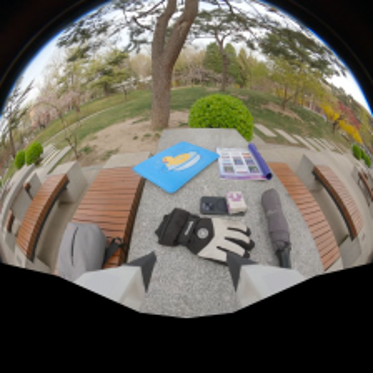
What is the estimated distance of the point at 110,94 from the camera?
155.92 inches

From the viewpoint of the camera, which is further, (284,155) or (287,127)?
(287,127)

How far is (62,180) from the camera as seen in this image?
1247 mm

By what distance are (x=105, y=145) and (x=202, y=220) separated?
312.6cm

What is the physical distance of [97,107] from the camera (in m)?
4.034

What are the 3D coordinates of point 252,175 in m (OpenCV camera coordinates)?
(0.282, -0.051, 0.580)

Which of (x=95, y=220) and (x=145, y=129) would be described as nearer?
(x=95, y=220)

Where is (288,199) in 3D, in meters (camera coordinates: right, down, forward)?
(0.410, 0.046, 0.477)

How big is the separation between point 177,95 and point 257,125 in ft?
9.356

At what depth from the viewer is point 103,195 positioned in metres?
1.039

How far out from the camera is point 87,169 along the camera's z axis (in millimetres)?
2201

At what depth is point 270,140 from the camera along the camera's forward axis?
2.755 metres

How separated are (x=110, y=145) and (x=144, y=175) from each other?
8.848 feet

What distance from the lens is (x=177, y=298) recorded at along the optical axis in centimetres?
25.4

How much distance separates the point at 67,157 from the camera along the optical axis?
9.054ft

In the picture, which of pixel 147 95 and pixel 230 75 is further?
pixel 147 95

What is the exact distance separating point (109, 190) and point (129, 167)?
346 millimetres
